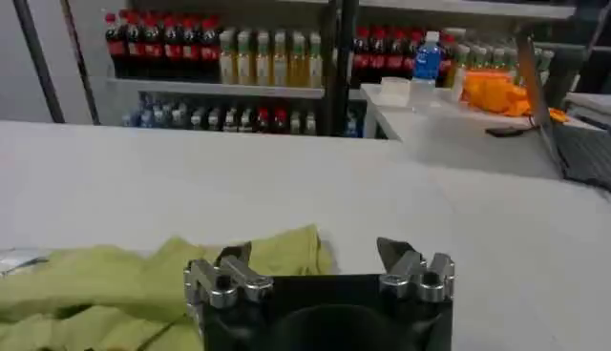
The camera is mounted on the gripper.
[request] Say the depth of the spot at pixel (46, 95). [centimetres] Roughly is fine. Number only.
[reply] 182
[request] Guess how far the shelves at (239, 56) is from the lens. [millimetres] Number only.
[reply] 1252
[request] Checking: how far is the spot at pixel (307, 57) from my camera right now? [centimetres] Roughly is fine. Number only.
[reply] 126
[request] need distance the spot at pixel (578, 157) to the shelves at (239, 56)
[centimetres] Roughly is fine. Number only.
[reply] 112
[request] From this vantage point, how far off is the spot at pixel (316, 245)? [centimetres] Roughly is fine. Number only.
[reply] 35
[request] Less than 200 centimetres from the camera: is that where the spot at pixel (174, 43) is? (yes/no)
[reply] Yes.
